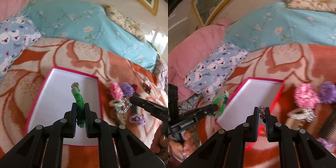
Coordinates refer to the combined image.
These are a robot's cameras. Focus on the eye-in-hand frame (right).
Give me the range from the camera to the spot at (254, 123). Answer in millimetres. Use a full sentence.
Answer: Looking through the camera, the spot at (254, 123) is about 78 mm away.
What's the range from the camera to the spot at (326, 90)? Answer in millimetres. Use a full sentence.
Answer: The spot at (326, 90) sits 166 mm from the camera.
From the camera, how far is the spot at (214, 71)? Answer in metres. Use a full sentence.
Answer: From the lens, the spot at (214, 71) is about 0.506 m away.
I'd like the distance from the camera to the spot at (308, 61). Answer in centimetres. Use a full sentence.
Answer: From where the picture was taken, the spot at (308, 61) is about 33.1 cm away.
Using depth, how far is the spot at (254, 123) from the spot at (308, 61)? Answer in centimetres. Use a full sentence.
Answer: Going straight from the spot at (254, 123) to the spot at (308, 61) covers 41.7 cm.
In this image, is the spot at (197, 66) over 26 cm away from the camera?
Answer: Yes.
